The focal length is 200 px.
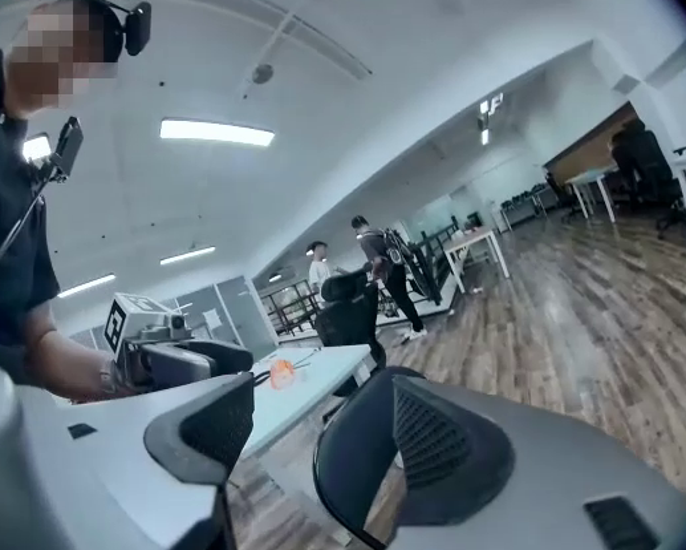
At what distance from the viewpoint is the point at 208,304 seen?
14.675 feet

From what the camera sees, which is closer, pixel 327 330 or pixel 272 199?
pixel 327 330

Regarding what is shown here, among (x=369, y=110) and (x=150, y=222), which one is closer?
(x=369, y=110)

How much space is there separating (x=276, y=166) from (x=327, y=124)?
4.611 ft

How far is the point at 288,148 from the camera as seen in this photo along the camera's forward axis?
3.241m

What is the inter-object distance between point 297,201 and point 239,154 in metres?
1.363

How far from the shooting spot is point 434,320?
256.3 cm

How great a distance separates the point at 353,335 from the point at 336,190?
256.9cm

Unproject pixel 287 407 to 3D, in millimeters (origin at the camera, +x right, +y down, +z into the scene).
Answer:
(-175, 436, 569)

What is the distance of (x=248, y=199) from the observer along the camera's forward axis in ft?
14.169

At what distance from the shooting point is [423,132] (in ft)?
6.900

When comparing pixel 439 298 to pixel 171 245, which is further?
pixel 171 245

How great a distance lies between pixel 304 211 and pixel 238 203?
1.939 metres

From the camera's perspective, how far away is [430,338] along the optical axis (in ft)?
7.153

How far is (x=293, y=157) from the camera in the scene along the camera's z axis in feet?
11.081

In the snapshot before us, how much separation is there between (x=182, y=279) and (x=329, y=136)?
4.670m

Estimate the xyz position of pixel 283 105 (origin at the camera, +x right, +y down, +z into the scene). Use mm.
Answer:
(-800, -2443, 2290)

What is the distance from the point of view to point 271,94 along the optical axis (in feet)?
6.659

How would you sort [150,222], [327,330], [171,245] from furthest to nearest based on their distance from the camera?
1. [171,245]
2. [150,222]
3. [327,330]

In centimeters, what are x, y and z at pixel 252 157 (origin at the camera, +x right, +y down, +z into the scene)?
(-158.0, -213.1, 307.4)

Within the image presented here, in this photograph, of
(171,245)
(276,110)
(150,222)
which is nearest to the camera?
(276,110)

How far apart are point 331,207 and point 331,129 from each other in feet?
4.219

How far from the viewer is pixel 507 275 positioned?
255.0cm
